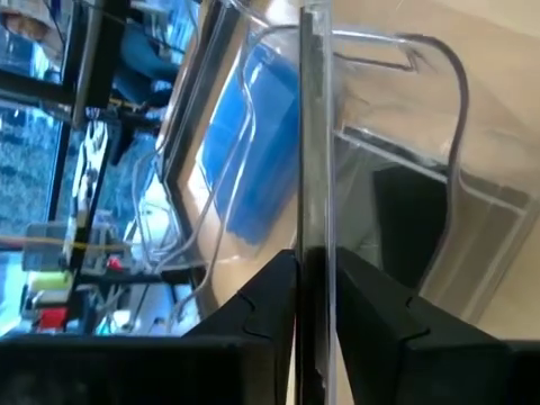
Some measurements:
**Question:** So how far away from us is point <489, 23> in this picture, in mm?
**Answer:** 210 millimeters

**Question:** In terms of distance to the camera, which is greater: point <486, 280> or point <239, 246>?
**Answer:** point <239, 246>

**Question:** How far is point <489, 23> from point <162, 63>, in mm?
**Answer:** 2425 millimeters

**Question:** Using depth, how far is point <261, 329> from point <486, 280>, in mm?
**Answer:** 181 millimeters

**Question:** dist point <191, 138> to point <239, 246>, in mm?
**Answer:** 248 millimeters

**Question:** what depth is point <191, 138> at
(Unit: mm)
**Answer:** 593 millimeters

**Question:** What's the range from the camera to point <34, 230>, in mm?
**Answer:** 3180 millimeters

